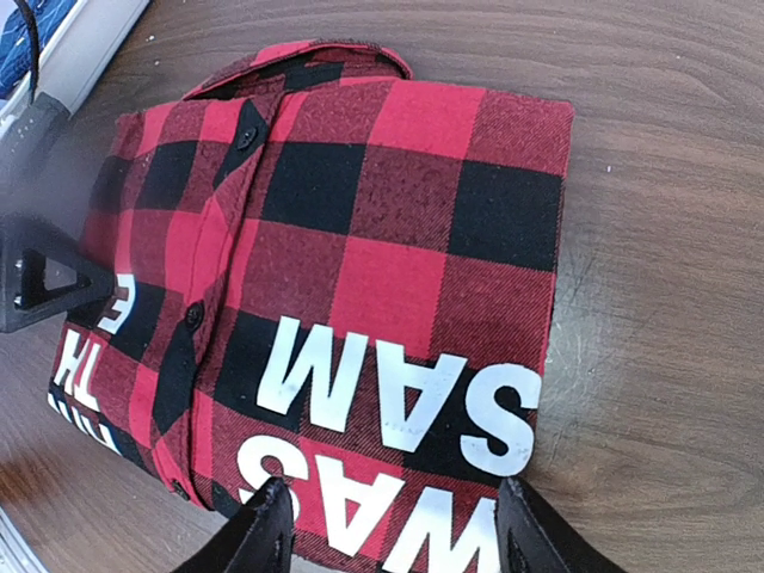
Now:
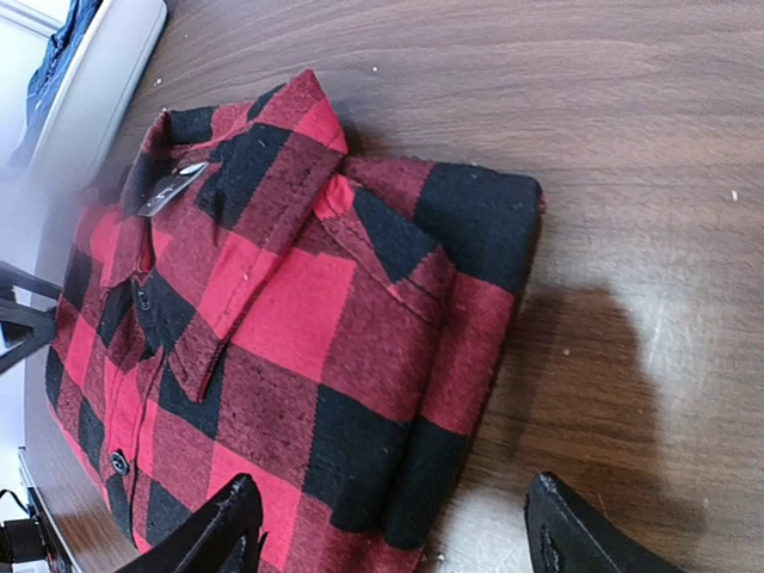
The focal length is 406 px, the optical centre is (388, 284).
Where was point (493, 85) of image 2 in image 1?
[450, 81]
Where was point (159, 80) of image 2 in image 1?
[152, 37]
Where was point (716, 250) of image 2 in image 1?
[592, 199]
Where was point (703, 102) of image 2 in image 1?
[596, 108]
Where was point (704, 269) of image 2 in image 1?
[583, 210]
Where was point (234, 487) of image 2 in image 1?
on the gripper
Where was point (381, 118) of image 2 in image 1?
hidden
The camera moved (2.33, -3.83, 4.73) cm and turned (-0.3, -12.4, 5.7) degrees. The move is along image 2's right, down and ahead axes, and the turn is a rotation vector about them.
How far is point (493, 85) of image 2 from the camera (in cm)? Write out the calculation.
In image 1: (450, 81)
Lens distortion: too large to triangulate
Depth ≈ 13.2 cm
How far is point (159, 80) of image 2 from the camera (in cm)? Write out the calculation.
In image 1: (152, 37)
Lens distortion: too large to triangulate
Depth ≈ 29.4 cm
